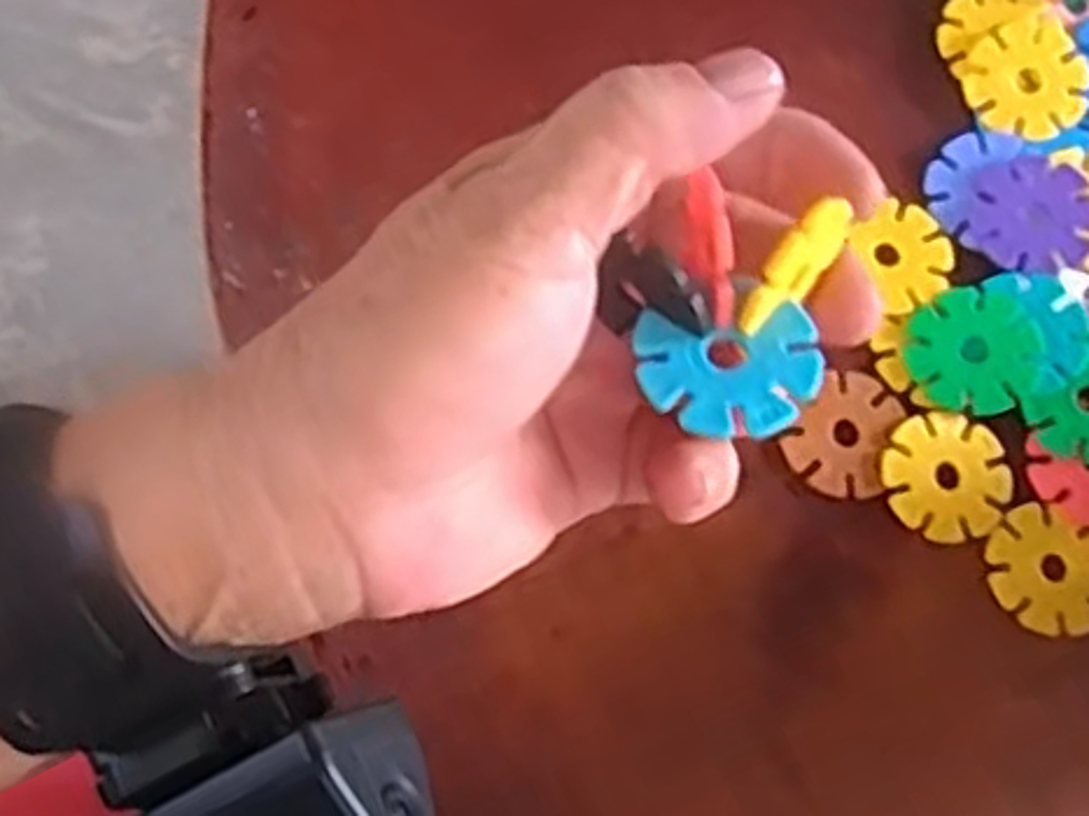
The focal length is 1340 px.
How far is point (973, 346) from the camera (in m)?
0.333
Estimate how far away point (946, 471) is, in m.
0.327
